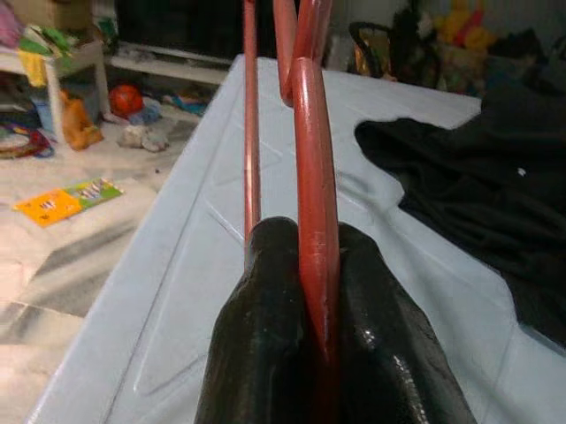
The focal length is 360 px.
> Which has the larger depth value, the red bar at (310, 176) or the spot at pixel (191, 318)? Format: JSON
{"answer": "spot at pixel (191, 318)"}
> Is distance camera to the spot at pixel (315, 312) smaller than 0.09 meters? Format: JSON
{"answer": true}
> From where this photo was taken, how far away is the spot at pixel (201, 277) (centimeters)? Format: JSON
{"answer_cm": 20.3}
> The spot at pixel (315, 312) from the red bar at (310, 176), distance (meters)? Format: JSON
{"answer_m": 0.026}
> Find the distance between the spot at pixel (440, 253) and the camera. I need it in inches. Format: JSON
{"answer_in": 10.4}
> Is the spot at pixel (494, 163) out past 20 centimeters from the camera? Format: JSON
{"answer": true}
